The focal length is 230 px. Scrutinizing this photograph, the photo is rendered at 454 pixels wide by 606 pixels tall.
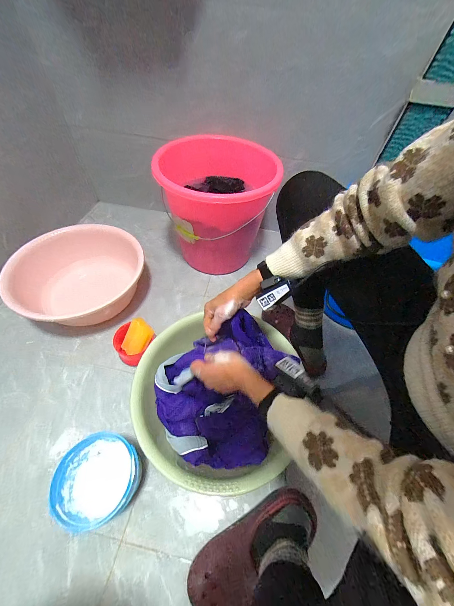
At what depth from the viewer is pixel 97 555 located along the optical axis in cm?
41.7

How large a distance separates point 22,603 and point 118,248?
30.69 inches

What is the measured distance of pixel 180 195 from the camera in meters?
0.554

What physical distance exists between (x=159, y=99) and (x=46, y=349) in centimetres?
74.3

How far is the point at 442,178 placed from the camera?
21.9 cm

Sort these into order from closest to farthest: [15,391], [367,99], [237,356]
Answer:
[237,356]
[15,391]
[367,99]

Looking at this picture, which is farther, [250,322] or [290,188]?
[250,322]

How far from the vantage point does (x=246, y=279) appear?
1.346 feet

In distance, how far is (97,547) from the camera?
423 millimetres

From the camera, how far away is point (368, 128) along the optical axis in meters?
0.709

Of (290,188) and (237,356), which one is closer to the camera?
(237,356)

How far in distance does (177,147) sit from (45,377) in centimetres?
73.2

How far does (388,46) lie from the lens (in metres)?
0.608

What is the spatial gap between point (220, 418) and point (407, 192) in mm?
486

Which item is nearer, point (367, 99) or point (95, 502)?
point (95, 502)

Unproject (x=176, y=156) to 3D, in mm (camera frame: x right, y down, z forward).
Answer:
(-157, -452, 710)

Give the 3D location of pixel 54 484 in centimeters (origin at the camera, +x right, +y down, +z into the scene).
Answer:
(-28.3, 29.8, 37.7)

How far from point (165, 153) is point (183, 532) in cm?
92.7

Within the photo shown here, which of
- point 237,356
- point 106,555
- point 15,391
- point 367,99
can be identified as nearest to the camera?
point 237,356

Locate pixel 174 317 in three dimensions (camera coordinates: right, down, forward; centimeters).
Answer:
(-16.4, 4.4, 71.8)

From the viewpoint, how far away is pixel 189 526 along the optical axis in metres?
0.447

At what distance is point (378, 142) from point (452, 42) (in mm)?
236

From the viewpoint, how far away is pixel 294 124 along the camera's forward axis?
0.709 m
